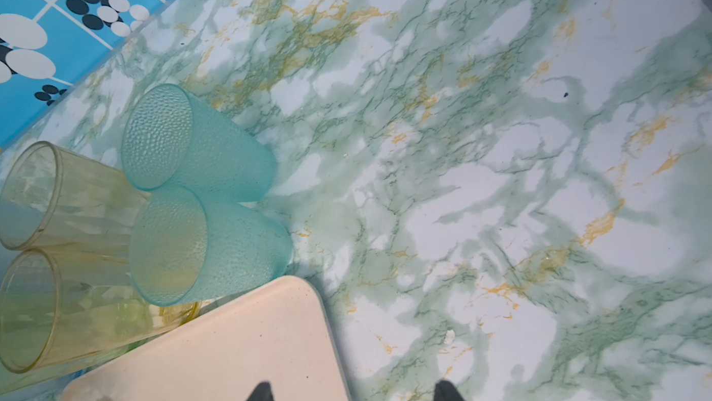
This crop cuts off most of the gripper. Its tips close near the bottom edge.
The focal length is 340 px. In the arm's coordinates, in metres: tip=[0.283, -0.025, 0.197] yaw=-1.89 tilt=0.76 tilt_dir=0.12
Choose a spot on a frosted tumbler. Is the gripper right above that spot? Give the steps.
Frosted tumbler: pixel (208, 250)
Going straight down, the gripper lands at: (440, 323)
Offset right in the image ≈ -0.131 m
Offset up in the image ≈ 0.048 m
Image right, in the arm's axes = (cos(yaw), sin(yaw)) = (cos(-1.89), sin(-1.89)) = (-0.314, -0.949)
Image up, in the arm's axes = (-sin(yaw), cos(yaw)) = (0.949, -0.314)
Move = offset right × image right + offset up × image up = -0.131 × (-0.314, -0.949) + 0.048 × (0.949, -0.314) = (0.087, 0.109) m
Goal = tip + move = (0.283, -0.025) + (0.087, 0.109) = (0.370, 0.084) m
Length of the move = √(0.087² + 0.109²) = 0.139 m
Lined up (within 0.02 m)? 0.139 ≥ 0.02, so no
